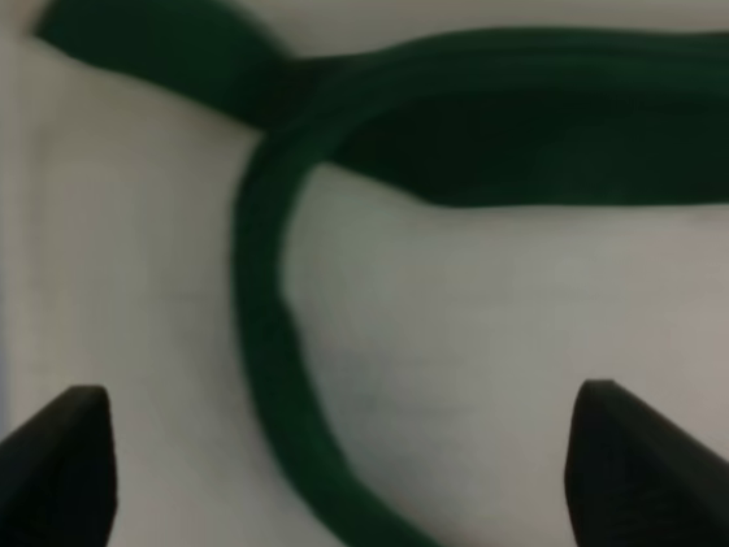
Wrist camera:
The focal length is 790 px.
(1) If the end effector should aim straight at the green strap handle at pixel (497, 117), what in-plane move is needed? Roughly is fine.
Solution: right by 5 cm, up by 2 cm
(2) Along the gripper's forward direction, how far do the fingertips have left to the green strap handle at pixel (497, 117)? Roughly is fine.
Solution: 12 cm
